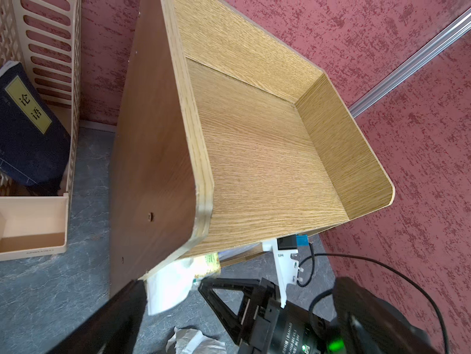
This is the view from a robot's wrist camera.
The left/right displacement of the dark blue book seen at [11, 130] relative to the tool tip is 33.9 cm left.
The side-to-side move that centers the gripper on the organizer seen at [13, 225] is 37.5 cm left.
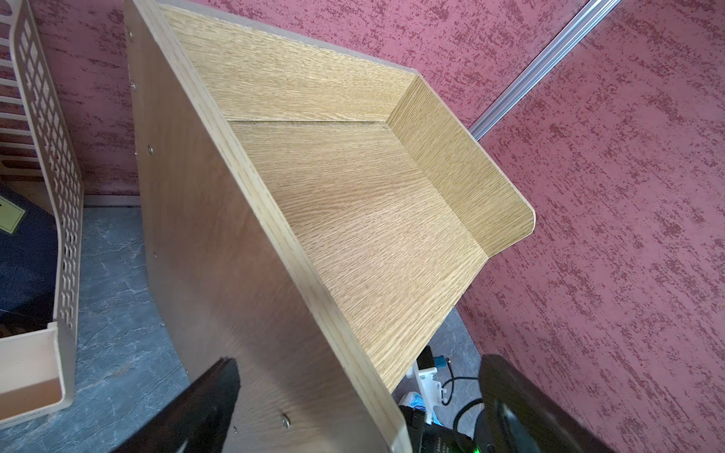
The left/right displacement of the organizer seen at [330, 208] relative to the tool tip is 2.7 cm left.
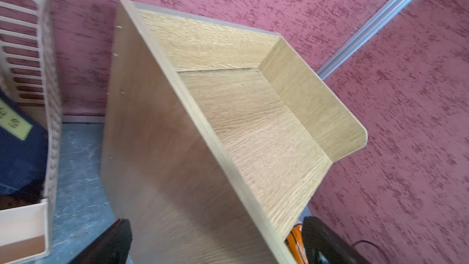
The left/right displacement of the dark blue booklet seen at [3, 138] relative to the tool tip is 35.2 cm left.
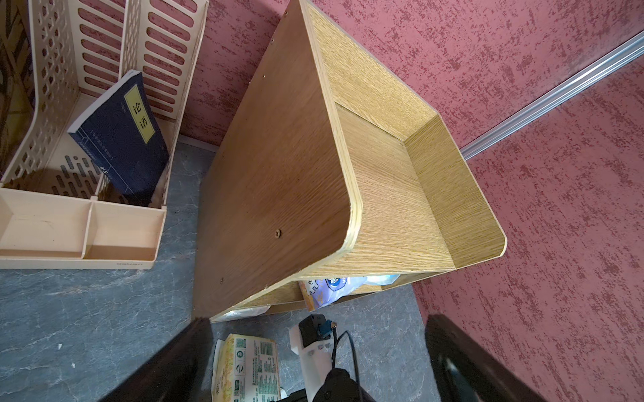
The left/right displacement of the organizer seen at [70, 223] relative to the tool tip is 35.2 cm left.
